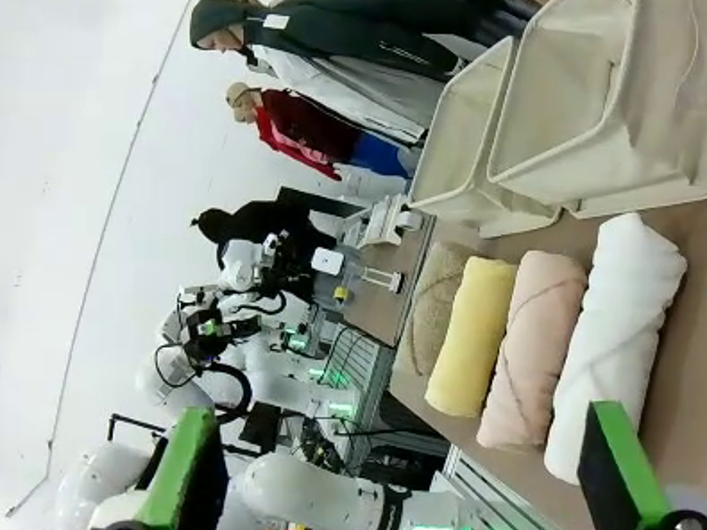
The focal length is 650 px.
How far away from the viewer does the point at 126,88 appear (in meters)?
4.662

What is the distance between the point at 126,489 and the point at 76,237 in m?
3.878

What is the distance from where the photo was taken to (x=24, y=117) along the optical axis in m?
4.423

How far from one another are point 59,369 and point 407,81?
11.675 feet

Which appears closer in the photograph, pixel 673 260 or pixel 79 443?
pixel 673 260

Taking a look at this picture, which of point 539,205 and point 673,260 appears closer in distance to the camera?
point 673,260

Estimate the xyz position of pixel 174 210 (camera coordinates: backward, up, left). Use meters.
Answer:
(-4.738, 0.400, 1.345)

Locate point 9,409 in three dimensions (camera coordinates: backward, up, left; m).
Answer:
(-4.321, -1.076, 2.583)

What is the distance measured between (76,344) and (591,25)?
456.0 centimetres

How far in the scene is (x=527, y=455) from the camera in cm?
68.0

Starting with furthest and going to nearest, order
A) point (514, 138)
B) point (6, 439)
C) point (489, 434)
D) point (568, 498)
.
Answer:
1. point (6, 439)
2. point (514, 138)
3. point (489, 434)
4. point (568, 498)

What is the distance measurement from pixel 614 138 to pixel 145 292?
455.1 cm

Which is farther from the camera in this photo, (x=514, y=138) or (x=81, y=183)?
(x=81, y=183)

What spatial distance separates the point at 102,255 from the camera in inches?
180.30

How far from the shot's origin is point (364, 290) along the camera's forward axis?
2.836 metres

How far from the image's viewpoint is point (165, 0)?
4763mm

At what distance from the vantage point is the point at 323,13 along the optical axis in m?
2.052

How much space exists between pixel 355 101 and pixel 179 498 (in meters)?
2.258

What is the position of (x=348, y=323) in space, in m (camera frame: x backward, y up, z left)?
(-2.989, -0.268, 0.027)

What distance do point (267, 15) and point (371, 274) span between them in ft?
3.447

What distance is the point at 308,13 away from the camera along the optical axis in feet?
6.743

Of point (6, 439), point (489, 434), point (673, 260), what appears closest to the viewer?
point (673, 260)

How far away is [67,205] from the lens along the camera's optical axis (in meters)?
4.511
